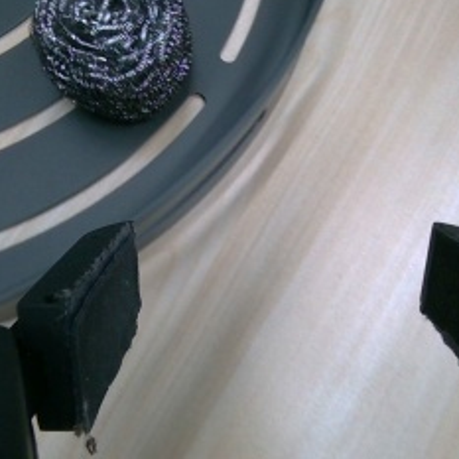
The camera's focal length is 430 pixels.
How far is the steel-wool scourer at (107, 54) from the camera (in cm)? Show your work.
Real span ≈ 5.4 cm
Edge pixels: (42, 54), (190, 54)
Span in the image = 190 - 42 = 148 px
Distance from the camera = focal length × real span / span in the image = 430 × 5.4 / 148 = 15.7 cm
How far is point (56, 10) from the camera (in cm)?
15.3
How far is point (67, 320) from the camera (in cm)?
6.6
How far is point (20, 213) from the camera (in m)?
0.172
